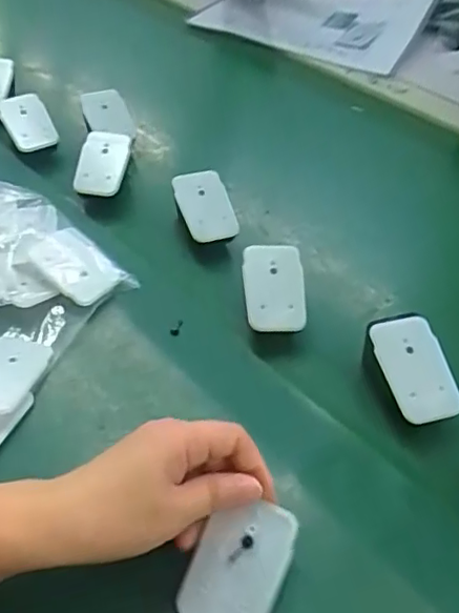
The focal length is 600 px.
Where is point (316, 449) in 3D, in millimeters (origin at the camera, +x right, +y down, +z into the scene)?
(54, 89, 381)

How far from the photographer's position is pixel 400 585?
0.333 metres

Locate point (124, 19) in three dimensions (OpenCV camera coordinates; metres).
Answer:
(-0.134, -0.366, 0.744)

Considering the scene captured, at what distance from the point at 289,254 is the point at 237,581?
0.226 m

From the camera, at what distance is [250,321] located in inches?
16.70

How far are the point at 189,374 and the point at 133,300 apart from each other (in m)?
0.086

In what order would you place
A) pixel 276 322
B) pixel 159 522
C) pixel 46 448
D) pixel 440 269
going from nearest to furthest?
pixel 159 522, pixel 46 448, pixel 276 322, pixel 440 269

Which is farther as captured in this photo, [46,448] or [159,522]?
[46,448]

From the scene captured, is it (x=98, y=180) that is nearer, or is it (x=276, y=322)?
(x=276, y=322)

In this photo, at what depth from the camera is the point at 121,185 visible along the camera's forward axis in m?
0.519

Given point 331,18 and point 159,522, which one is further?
point 331,18

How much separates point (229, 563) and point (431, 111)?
1.692 ft

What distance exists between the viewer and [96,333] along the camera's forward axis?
425 millimetres

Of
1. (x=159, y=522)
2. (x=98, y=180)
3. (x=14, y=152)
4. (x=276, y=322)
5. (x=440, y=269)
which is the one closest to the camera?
(x=159, y=522)

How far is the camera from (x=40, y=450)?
0.368 m

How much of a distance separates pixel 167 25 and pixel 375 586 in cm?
68.8

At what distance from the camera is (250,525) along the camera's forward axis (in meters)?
0.322

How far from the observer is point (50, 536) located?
0.885 feet

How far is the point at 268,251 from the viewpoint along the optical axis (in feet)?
1.458

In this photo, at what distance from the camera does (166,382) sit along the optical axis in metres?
0.404

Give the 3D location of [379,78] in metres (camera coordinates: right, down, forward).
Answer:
(0.172, -0.262, 0.686)

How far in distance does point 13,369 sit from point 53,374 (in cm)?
2.6

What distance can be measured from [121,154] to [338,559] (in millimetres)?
364
